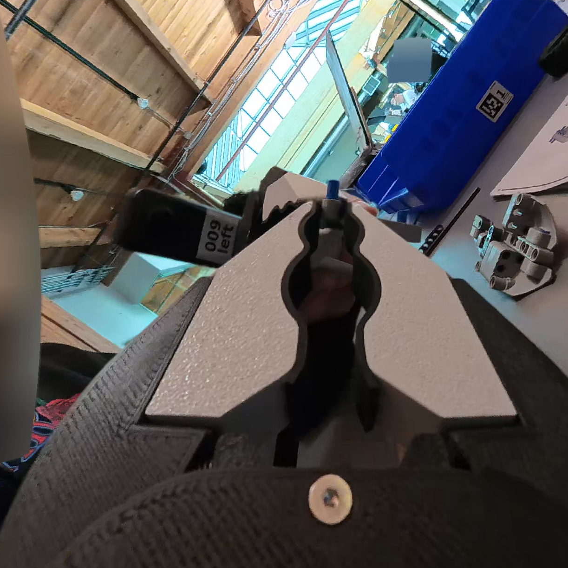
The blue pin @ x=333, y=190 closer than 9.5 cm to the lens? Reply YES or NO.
NO
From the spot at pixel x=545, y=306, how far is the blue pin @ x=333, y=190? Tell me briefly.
Somewhere around 11.6 cm.
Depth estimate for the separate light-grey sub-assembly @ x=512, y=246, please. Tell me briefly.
Depth: 19.9 cm.
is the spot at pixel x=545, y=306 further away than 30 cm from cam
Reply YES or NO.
NO
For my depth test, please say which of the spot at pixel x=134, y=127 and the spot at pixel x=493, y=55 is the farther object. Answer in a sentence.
The spot at pixel x=134, y=127 is further away.
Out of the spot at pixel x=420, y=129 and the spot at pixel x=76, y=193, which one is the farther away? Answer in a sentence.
It's the spot at pixel x=76, y=193.
